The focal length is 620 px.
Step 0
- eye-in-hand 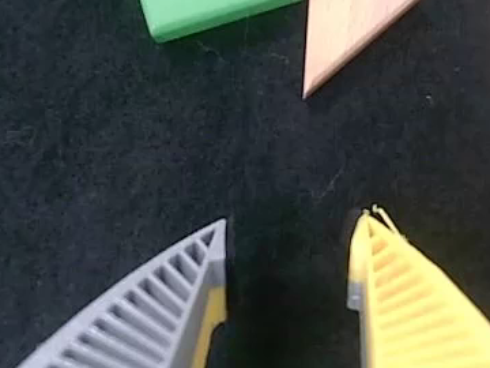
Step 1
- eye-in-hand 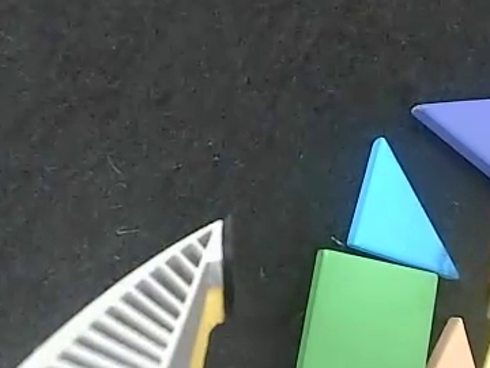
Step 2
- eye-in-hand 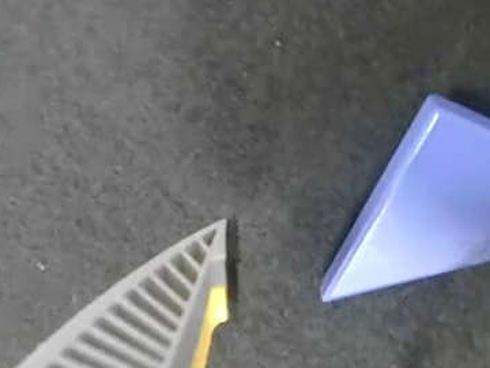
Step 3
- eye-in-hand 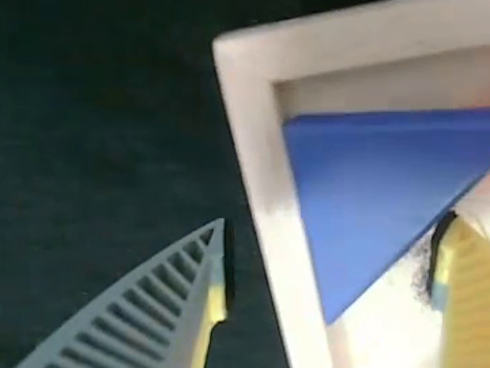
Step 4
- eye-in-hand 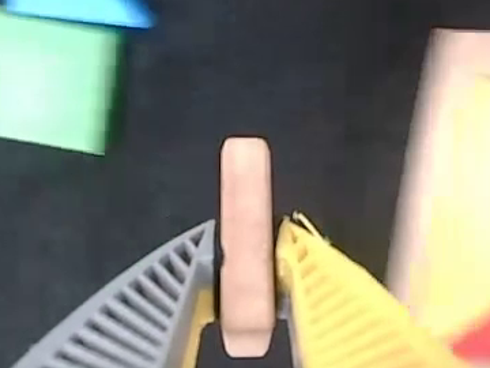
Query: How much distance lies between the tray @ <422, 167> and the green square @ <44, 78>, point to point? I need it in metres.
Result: 0.110
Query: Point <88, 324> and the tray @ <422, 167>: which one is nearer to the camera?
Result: point <88, 324>
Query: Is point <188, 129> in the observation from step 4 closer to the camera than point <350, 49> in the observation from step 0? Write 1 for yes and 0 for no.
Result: 0
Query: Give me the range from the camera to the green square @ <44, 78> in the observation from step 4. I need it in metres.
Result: 0.168
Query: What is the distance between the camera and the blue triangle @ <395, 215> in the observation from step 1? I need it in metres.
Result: 0.182
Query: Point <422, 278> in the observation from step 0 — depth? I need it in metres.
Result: 0.106
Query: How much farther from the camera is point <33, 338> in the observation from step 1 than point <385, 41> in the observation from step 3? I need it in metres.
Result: 0.060
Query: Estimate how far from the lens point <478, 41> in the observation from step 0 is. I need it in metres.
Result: 0.135
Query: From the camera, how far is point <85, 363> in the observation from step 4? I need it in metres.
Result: 0.090
